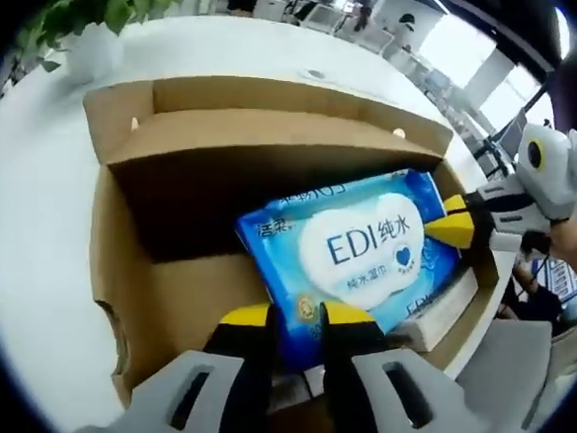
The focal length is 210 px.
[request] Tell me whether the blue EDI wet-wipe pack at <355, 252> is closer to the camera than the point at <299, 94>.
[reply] Yes
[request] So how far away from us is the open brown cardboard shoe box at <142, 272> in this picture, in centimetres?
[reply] 10.2cm
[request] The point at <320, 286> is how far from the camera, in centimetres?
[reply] 11.9cm
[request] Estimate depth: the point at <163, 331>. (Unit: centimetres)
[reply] 10.5cm
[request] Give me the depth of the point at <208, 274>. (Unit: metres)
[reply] 0.146m
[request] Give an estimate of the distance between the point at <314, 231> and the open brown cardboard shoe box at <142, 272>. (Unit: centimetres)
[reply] 11.2cm
